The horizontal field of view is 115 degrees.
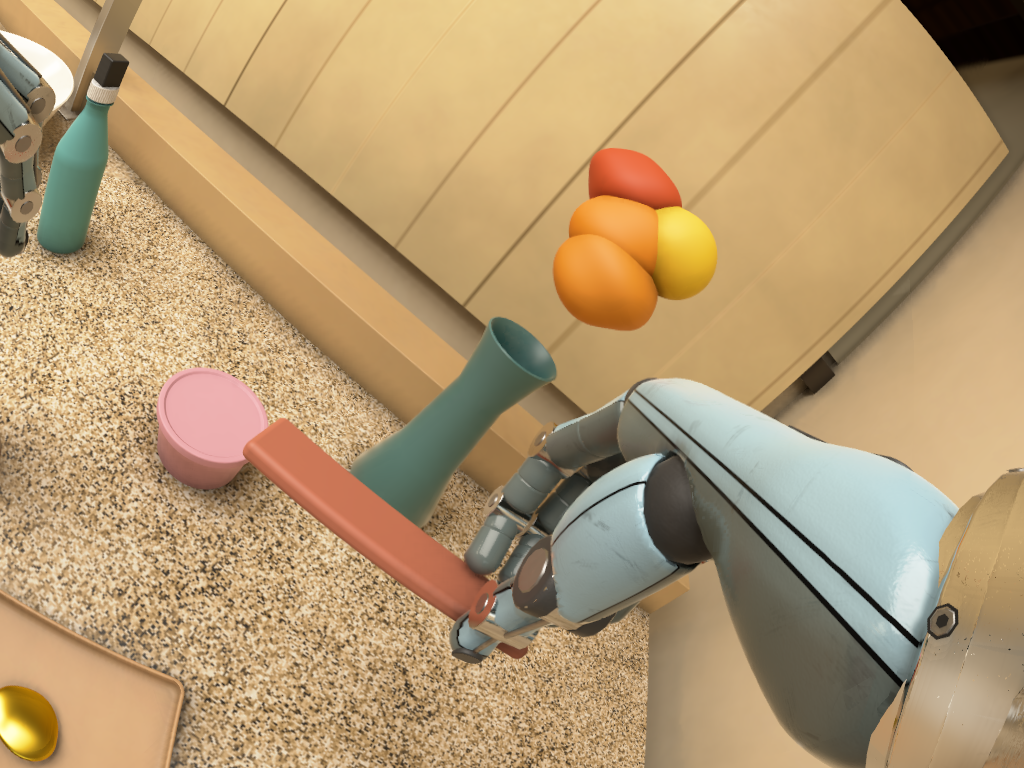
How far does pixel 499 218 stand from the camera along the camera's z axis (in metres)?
0.896

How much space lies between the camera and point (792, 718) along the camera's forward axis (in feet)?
0.171

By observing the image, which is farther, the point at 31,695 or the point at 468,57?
the point at 468,57

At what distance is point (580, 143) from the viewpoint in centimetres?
81.4

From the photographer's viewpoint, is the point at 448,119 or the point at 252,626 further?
the point at 448,119

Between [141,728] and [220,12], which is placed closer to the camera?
[141,728]

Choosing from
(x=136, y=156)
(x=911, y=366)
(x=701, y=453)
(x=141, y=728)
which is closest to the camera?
(x=701, y=453)

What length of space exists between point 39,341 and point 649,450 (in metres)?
0.534

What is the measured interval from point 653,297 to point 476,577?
252mm

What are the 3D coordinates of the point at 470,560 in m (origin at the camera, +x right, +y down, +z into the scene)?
(-0.017, 0.070, 0.196)

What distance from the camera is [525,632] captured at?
14.1 cm

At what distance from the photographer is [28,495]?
262 mm

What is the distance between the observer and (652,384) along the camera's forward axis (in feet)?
0.466

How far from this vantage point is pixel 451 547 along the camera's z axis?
0.556 metres

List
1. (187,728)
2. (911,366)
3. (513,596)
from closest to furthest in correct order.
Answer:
1. (513,596)
2. (187,728)
3. (911,366)

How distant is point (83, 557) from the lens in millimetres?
272

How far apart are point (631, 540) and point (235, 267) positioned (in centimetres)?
67.6

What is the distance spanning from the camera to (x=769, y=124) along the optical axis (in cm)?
72.7

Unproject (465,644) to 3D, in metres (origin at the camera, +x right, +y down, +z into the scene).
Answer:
(-0.016, 0.089, 0.160)

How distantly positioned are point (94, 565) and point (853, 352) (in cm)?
118.0

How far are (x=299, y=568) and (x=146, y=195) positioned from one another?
58.1cm

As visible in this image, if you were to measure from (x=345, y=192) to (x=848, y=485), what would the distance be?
40.38 inches

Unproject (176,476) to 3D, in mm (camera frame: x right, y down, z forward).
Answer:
(-291, 80, 374)
